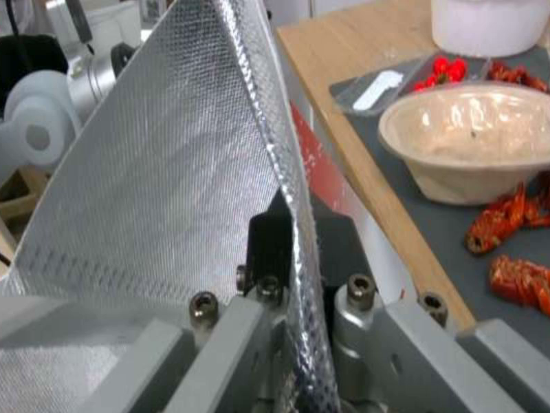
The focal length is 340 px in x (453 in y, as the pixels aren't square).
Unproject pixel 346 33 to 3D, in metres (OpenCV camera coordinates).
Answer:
(0.173, -0.315, 0.800)

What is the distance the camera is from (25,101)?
0.37 metres

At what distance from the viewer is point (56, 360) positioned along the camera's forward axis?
0.550 ft

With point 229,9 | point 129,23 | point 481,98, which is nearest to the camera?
point 229,9

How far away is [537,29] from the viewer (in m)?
0.58

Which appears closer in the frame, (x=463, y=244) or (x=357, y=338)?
(x=357, y=338)

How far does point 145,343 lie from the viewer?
7.7 cm

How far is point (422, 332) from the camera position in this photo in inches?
3.05

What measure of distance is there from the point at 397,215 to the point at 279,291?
33.9 centimetres

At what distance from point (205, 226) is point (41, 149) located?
318mm

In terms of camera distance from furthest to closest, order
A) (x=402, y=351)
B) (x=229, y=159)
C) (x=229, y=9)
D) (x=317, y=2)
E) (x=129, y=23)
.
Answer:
(x=129, y=23)
(x=317, y=2)
(x=229, y=159)
(x=229, y=9)
(x=402, y=351)

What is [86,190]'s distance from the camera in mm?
159

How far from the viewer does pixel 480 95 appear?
0.42 m

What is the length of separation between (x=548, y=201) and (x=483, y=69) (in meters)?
0.26

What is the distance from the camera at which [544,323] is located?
0.968 feet

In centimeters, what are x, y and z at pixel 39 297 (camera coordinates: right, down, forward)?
(-11.7, 3.4, 16.3)

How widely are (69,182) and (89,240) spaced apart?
0.076 ft

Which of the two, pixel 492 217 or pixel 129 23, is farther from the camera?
pixel 129 23

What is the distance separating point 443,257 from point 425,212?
2.26 inches

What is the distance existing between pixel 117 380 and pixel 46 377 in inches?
5.25

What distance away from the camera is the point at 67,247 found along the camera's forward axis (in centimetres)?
16.1

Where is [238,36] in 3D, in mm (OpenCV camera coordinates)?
(-15, -54, 140)
